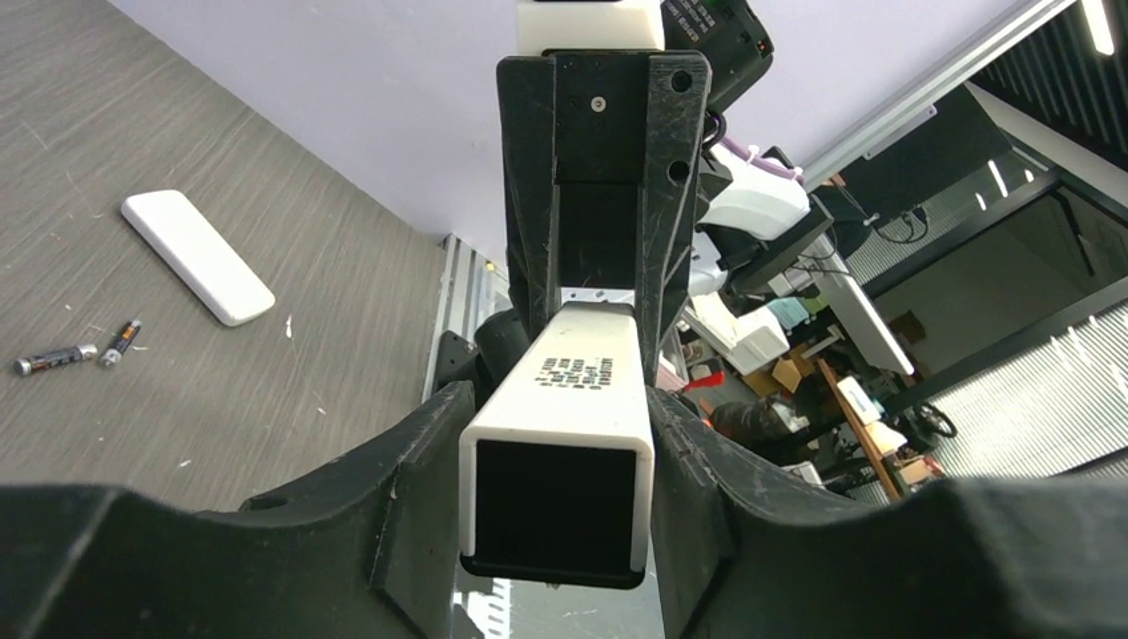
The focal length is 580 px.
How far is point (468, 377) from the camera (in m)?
0.62
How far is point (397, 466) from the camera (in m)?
0.09
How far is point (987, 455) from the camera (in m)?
3.29
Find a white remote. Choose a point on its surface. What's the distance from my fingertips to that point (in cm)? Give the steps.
Where the fingertips would meet: at (551, 392), depth ≈ 14.9 cm
White remote: at (177, 232), depth ≈ 48.4 cm
Forward = object depth - fingertip depth = 48.4 - 14.9 = 33.5 cm
Right of the fingertips ≈ -32.5 cm
Down from the fingertips ≈ -9.4 cm
Distance = √(forward² + right² + down²) = √(33.5² + (-32.5)² + (-9.4)²) = 47.6 cm
